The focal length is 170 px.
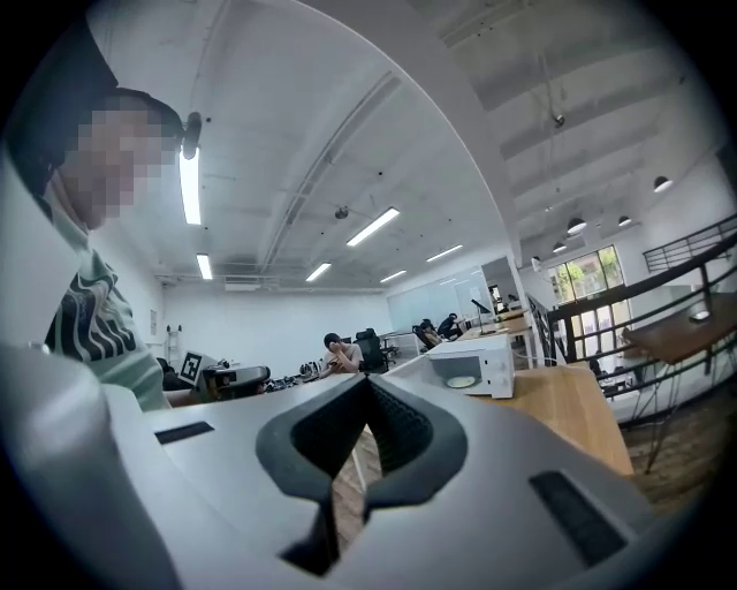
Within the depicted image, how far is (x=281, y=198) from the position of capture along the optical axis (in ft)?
7.93

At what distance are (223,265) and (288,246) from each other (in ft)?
6.17

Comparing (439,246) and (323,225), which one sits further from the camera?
(439,246)

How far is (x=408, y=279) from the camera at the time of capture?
6571mm

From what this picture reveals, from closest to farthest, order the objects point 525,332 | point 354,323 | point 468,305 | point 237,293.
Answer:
point 525,332 < point 237,293 < point 468,305 < point 354,323

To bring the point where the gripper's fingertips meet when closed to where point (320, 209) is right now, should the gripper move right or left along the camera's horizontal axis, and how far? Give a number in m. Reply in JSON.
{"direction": "left", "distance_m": 0.956}

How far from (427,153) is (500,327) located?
2.89 m

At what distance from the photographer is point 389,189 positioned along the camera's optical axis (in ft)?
9.99

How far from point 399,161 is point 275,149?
185.1 centimetres

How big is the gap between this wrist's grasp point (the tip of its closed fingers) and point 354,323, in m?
6.33

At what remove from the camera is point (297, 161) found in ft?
6.41

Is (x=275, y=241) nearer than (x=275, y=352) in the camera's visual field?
Yes

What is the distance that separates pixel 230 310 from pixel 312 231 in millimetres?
3212

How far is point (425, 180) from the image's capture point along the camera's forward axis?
2.93m

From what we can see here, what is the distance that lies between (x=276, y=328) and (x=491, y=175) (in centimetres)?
560.6

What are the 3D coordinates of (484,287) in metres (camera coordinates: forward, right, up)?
(4.884, 3.583, 0.158)

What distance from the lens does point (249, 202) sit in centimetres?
232.6

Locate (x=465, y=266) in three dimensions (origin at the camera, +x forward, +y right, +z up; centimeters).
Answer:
(525.1, 314.3, 84.5)

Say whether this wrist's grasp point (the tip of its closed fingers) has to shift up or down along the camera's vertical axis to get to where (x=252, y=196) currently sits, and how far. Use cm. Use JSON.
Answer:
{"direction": "up", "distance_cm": 157.2}

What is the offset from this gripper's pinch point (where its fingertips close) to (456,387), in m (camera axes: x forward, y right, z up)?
(0.715, 0.479, -0.465)

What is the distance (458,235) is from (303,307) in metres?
5.73

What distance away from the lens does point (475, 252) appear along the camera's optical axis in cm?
506.5

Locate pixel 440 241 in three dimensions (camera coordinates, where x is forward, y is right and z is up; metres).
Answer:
(5.819, 2.517, 1.822)

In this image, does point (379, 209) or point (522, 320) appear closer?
point (522, 320)

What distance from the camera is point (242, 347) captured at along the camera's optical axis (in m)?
4.03

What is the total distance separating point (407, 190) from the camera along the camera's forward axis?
316.2 centimetres

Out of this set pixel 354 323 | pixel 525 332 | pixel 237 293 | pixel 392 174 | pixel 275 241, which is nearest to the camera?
pixel 525 332
